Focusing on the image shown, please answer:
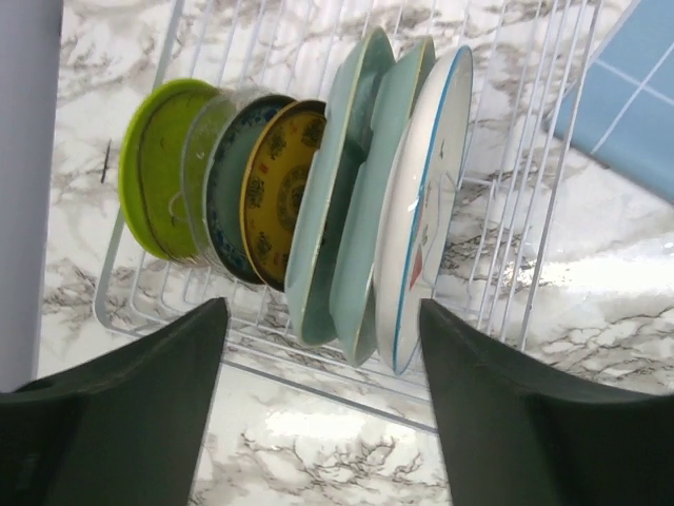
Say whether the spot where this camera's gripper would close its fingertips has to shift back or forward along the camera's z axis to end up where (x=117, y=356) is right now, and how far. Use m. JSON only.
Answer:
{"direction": "back", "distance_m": 0.057}

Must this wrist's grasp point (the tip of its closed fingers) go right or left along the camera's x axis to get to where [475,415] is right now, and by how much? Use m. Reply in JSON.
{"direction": "right", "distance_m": 0.039}

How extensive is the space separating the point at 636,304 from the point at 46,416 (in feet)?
1.338

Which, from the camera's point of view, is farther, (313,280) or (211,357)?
(313,280)

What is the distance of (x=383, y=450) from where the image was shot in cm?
37.6

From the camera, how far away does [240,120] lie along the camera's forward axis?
28.3cm

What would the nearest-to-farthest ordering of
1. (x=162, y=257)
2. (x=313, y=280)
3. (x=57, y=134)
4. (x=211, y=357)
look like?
(x=211, y=357) → (x=313, y=280) → (x=162, y=257) → (x=57, y=134)

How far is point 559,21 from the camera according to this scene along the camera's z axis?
0.375m

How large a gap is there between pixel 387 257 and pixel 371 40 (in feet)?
0.473

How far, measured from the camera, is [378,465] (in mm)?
376

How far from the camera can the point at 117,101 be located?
18.18 inches

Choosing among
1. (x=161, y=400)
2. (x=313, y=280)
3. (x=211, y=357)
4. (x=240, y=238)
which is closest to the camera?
(x=161, y=400)

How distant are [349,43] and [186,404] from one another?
0.394 meters

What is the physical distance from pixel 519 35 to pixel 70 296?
53.6cm

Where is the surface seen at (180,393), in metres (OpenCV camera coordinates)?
(-0.044, 0.038, 0.115)

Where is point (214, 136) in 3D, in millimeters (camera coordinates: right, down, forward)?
(-84, -82, 276)

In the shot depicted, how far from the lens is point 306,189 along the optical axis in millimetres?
266

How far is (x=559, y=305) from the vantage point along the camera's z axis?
35.6 cm

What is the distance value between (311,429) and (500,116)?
13.45 inches

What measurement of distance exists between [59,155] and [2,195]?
7.3 cm

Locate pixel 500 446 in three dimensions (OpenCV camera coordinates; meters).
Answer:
(0.033, 0.039, 0.084)

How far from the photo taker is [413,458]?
370mm

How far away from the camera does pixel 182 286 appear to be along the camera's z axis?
0.428m

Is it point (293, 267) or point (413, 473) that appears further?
point (413, 473)

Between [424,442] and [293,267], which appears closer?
[293,267]

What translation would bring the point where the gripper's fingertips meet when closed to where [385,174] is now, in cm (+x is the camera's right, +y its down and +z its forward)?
(3.2, -6.5, 7.9)

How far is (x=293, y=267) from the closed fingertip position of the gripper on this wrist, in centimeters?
11.3
